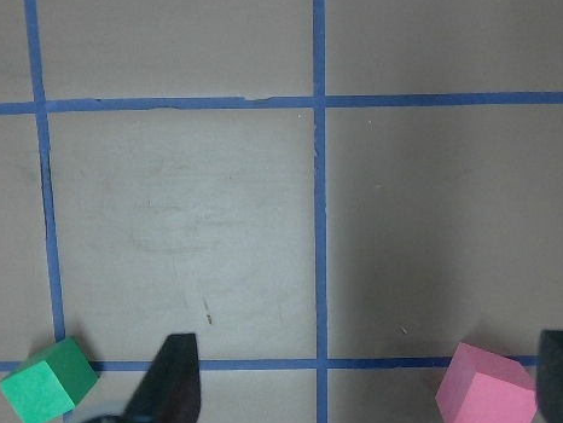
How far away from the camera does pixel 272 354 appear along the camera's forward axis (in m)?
0.517

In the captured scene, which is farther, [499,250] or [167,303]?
[167,303]

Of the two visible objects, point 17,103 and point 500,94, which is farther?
point 17,103

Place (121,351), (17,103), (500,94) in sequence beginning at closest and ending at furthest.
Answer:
(500,94) < (17,103) < (121,351)

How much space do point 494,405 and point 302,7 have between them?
0.360 metres

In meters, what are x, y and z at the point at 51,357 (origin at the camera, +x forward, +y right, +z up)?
(0.496, -0.194, -0.123)

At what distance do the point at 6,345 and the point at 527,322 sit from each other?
47.2 cm

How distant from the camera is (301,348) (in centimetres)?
51.4

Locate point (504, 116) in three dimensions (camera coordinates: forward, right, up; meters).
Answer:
(0.464, 0.188, 0.080)

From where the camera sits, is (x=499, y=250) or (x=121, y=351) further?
(x=121, y=351)

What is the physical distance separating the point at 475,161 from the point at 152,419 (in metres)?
0.416

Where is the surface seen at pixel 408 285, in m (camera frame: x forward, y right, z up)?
(0.496, 0.113, -0.066)

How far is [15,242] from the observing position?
1.694 ft

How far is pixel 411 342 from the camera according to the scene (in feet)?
1.656

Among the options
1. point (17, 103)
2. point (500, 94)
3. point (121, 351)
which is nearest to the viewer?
point (500, 94)

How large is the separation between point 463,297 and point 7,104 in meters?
0.426

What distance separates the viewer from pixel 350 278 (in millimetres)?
499

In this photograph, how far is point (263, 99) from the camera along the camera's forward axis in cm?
47.7

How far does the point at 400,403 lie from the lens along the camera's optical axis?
1.691 feet

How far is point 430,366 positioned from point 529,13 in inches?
12.49

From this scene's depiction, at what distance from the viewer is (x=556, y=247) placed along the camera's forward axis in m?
0.480

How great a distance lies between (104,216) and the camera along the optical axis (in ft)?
1.660

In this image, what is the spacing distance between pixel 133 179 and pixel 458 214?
0.927 feet
